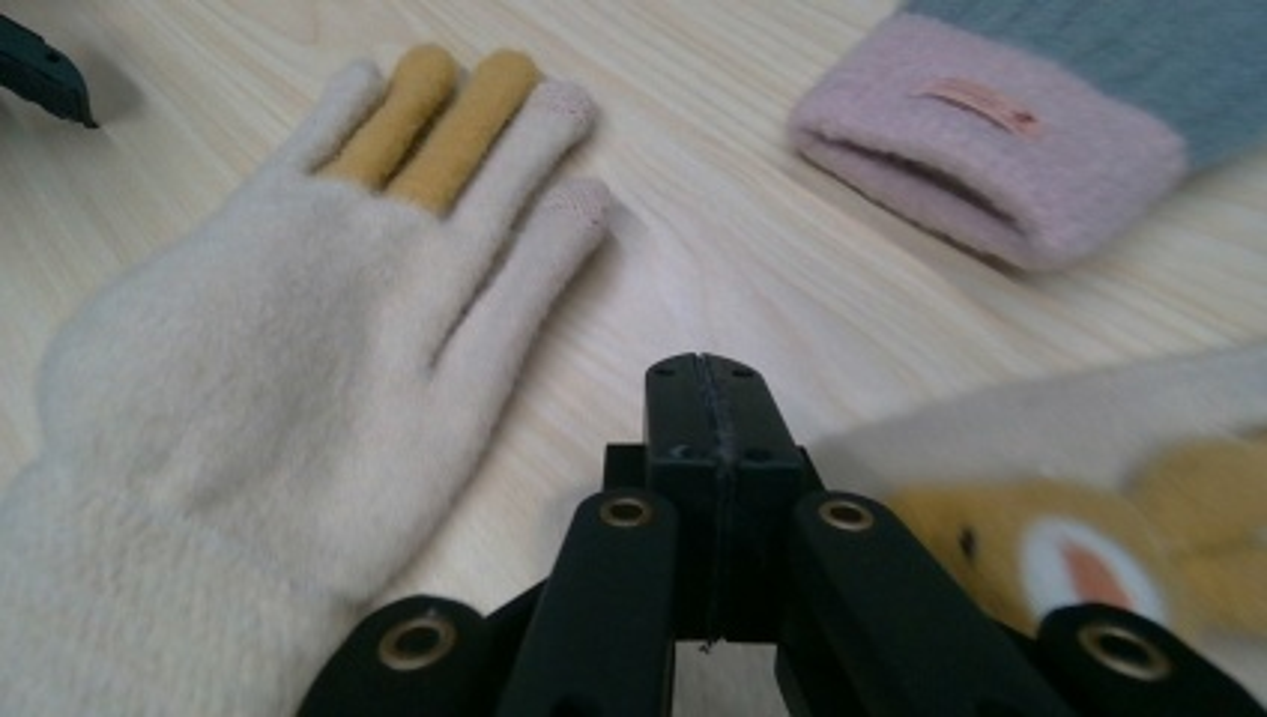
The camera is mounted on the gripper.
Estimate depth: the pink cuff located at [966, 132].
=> 0.15 metres
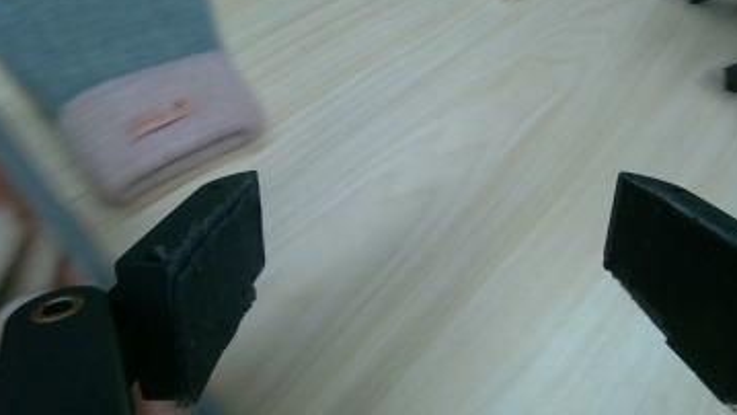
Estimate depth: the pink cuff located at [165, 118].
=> 0.20 metres
